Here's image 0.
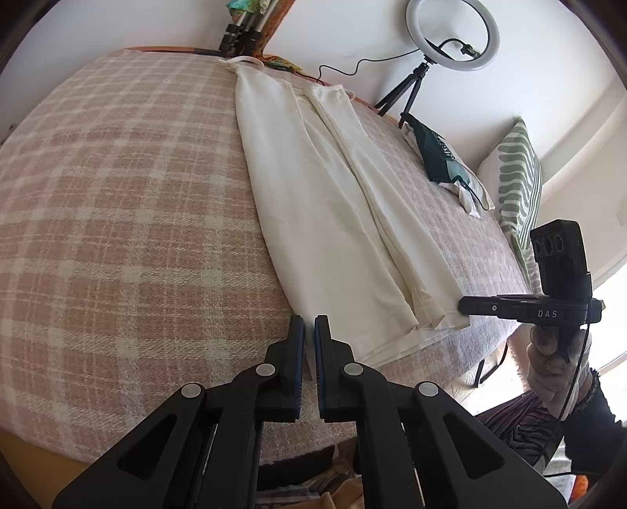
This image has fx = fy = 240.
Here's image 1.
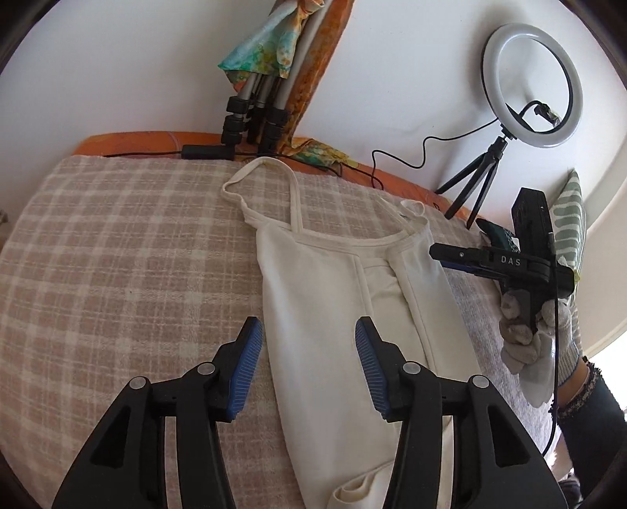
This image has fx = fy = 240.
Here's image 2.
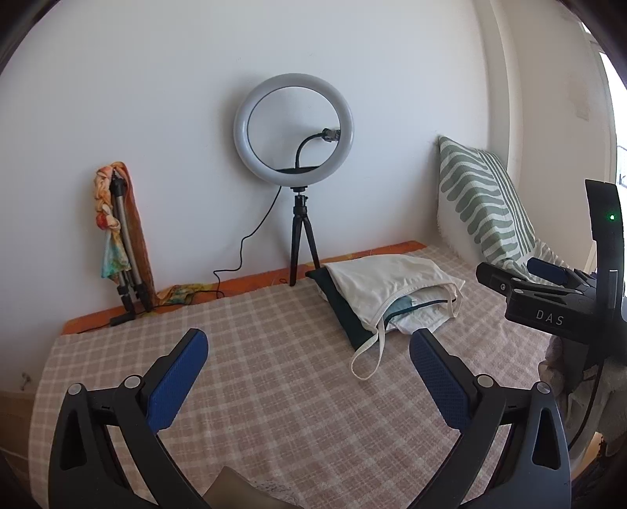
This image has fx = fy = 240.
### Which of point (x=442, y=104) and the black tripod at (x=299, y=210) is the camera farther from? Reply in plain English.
point (x=442, y=104)

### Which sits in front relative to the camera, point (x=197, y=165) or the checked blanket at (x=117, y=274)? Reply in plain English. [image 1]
The checked blanket at (x=117, y=274), by the look of it.

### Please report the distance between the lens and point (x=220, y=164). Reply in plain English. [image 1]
It's roughly 10 in from the lens.

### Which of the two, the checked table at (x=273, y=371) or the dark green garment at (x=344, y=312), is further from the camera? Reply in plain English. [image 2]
The more distant is the dark green garment.

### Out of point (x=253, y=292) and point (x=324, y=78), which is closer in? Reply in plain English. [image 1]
Point (x=253, y=292) is the nearer one.

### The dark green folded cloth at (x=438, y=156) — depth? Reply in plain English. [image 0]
16 in, roughly.

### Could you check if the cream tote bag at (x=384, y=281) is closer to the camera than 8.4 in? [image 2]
No

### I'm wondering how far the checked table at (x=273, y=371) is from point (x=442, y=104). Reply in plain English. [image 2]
39 in or so.

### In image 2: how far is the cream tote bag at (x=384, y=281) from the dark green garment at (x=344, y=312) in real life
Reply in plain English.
Best guess: 4 in.

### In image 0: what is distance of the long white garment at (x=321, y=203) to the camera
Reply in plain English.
Looks like 8 in.

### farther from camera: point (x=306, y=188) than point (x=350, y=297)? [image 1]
Yes

